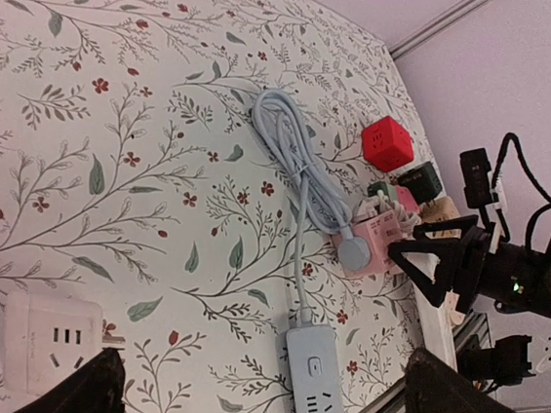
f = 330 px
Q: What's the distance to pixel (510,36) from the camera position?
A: 598 mm from the camera.
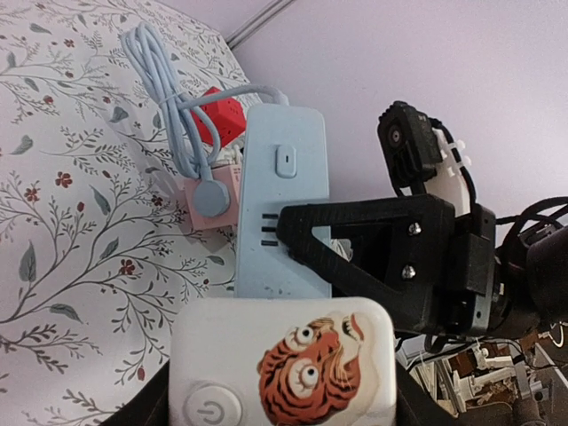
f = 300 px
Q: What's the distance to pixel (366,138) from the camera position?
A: 690 mm from the camera.
